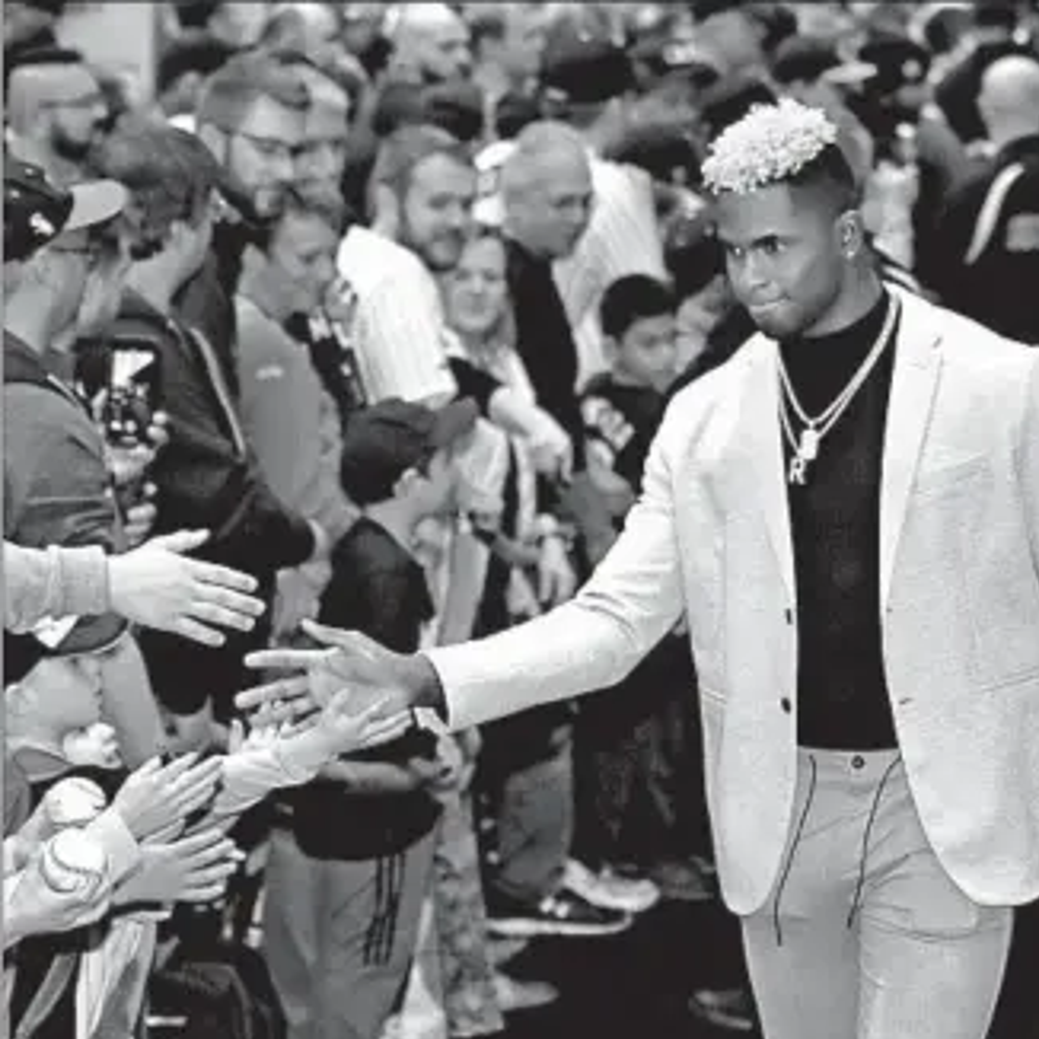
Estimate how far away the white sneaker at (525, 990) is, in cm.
729.7
